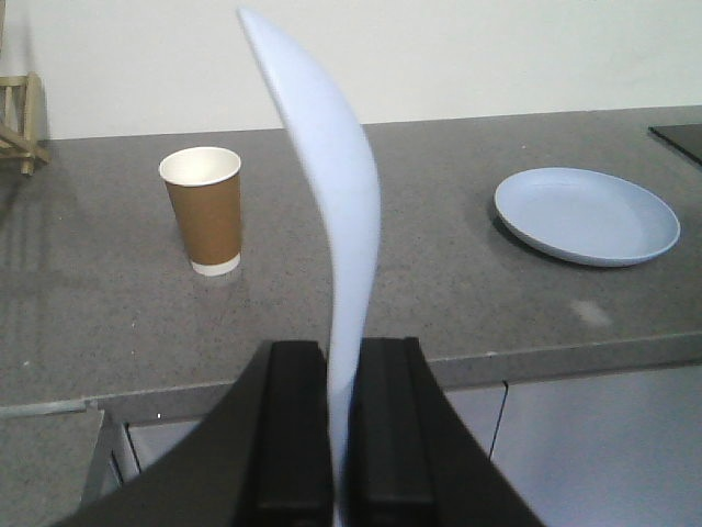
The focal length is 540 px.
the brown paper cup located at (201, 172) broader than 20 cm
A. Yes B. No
B
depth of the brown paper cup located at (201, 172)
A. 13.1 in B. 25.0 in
B
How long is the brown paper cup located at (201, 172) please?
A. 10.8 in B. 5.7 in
B
